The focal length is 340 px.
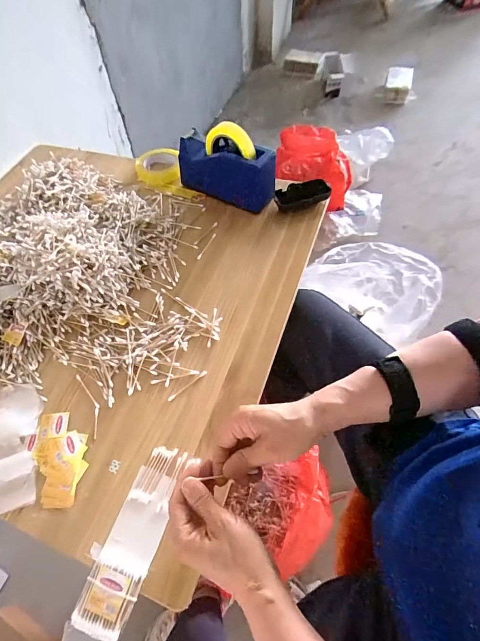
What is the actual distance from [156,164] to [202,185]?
0.525 ft

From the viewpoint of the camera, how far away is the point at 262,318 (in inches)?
23.97

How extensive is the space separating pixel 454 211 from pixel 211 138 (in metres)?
1.284

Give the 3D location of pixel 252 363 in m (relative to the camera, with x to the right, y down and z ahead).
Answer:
(0.016, 0.076, 0.563)

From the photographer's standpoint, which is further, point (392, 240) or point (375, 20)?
point (375, 20)

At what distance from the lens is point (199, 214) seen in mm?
774

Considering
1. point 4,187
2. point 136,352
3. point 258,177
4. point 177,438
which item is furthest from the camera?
point 4,187

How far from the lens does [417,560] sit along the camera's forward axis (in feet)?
1.177

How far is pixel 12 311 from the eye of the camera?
0.585 metres

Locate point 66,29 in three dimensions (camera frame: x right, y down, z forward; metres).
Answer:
(-0.533, -0.863, 1.065)

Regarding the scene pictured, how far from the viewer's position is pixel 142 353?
0.551 m

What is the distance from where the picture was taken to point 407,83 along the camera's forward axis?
1963 millimetres

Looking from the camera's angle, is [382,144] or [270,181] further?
[382,144]

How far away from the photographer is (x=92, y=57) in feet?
3.773

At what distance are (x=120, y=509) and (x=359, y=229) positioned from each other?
140.3 cm

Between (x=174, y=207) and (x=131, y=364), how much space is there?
40.8 centimetres

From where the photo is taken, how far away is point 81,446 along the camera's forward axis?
0.472 meters

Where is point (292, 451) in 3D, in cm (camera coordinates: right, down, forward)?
(4.9, 13.0, 32.2)

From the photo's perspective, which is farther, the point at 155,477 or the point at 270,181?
the point at 270,181

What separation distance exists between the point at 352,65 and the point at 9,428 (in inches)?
84.30

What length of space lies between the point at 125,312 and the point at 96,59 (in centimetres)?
102.1

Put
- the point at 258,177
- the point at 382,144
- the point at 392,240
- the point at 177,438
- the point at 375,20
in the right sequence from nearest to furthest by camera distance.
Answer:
the point at 177,438 → the point at 258,177 → the point at 392,240 → the point at 382,144 → the point at 375,20

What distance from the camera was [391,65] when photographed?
1927 millimetres
